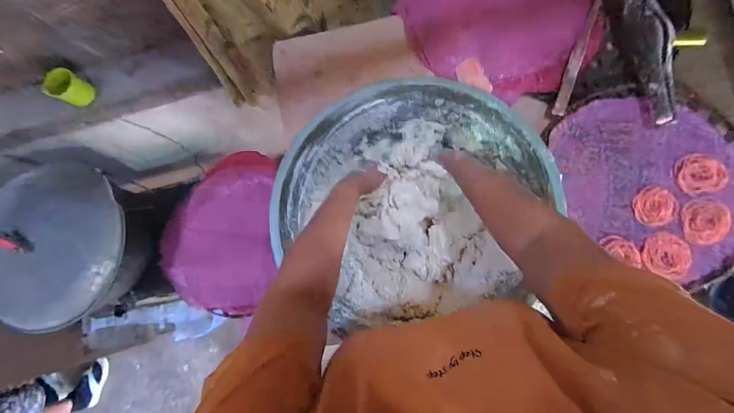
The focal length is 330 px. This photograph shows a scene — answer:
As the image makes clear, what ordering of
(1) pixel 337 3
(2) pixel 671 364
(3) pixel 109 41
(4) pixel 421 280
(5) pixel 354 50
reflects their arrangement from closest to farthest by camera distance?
(2) pixel 671 364 → (4) pixel 421 280 → (5) pixel 354 50 → (1) pixel 337 3 → (3) pixel 109 41

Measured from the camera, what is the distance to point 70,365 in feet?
5.208

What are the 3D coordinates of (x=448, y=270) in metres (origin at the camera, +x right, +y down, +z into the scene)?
(0.142, 0.113, 0.573)

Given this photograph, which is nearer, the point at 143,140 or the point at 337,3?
the point at 337,3

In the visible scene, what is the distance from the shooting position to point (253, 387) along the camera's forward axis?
256mm

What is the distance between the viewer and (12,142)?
102.9 centimetres

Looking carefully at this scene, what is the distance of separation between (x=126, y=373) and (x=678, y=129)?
242.9 cm

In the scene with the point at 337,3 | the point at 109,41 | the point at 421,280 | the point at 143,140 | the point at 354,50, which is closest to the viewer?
the point at 421,280

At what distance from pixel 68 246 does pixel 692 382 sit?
4.036ft

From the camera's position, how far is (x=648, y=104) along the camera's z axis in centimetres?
60.2

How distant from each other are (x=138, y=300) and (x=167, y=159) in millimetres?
524

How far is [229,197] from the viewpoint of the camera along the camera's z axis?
105.7 centimetres

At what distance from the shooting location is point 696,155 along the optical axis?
1.926 feet

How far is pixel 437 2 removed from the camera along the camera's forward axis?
66.2 centimetres

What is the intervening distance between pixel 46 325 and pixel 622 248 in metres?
1.443

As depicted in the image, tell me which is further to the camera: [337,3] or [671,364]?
[337,3]

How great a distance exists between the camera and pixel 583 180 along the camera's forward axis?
624 mm

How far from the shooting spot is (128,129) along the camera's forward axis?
43.44 inches

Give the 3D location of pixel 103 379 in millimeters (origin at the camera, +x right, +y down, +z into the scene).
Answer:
(-1378, 907, 1713)

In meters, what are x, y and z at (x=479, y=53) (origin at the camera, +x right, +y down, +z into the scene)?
(0.228, -0.309, 0.660)

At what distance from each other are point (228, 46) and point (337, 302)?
0.668 m

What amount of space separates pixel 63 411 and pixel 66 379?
19.0 cm

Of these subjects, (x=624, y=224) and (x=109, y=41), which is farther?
(x=109, y=41)
